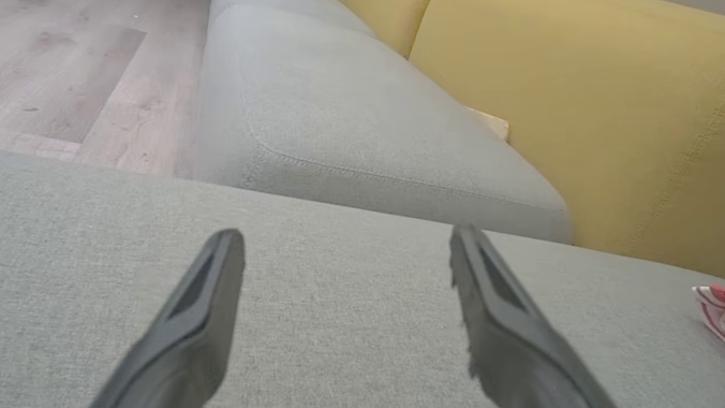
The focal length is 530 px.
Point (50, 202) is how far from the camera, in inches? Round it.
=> 14 in
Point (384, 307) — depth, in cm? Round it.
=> 35 cm
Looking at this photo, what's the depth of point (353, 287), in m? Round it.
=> 0.36 m
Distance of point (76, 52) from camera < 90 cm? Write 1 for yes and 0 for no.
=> 0
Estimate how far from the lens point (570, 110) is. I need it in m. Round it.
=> 0.97 m
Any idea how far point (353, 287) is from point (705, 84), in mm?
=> 665 mm
